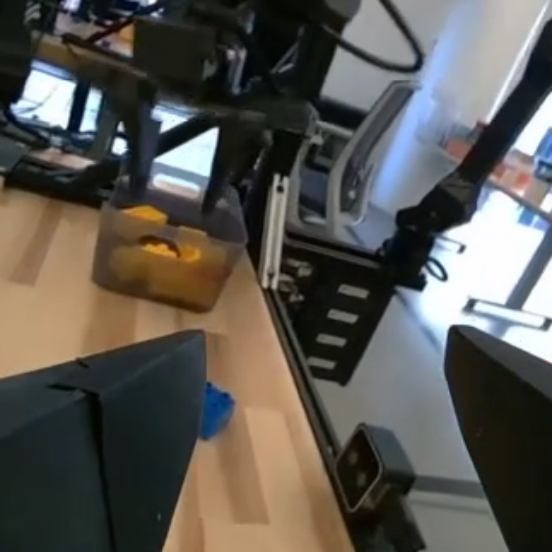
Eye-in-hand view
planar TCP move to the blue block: 52 millimeters to the left, 181 millimeters down
